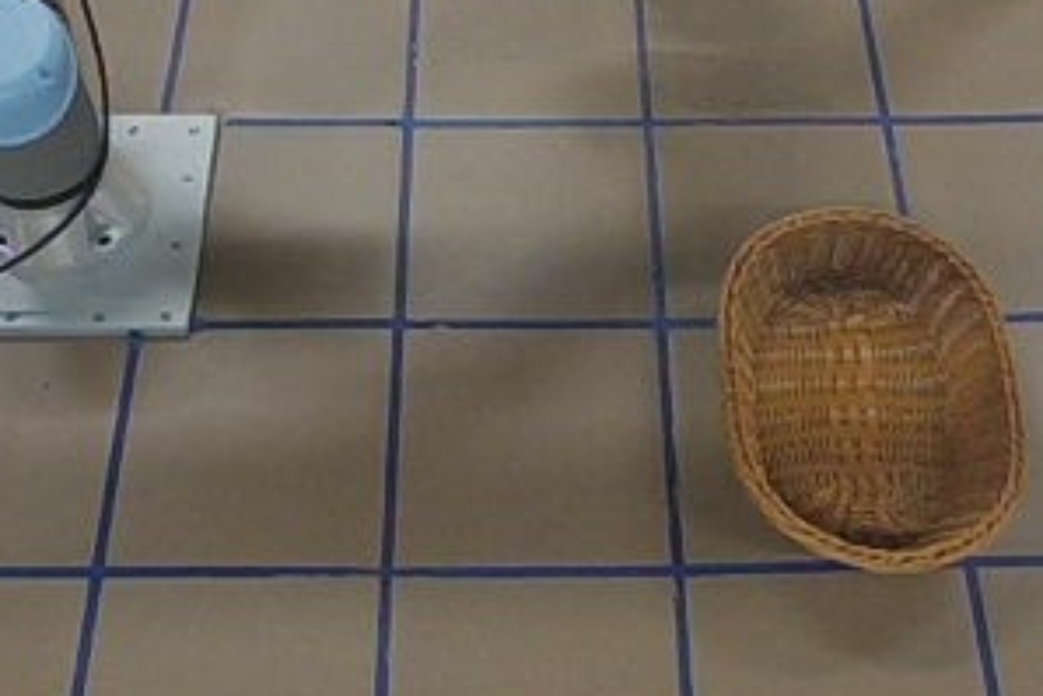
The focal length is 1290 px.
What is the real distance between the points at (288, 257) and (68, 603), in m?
0.374
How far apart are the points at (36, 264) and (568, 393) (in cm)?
50.1
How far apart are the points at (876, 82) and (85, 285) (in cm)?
80.4
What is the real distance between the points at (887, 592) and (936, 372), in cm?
20.7
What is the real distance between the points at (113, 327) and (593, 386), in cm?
44.1
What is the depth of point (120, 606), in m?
1.051
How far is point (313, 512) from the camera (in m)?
1.088
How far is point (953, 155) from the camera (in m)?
1.273
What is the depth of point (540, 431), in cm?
112.5
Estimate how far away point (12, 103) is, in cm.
102.4
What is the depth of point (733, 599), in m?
1.051
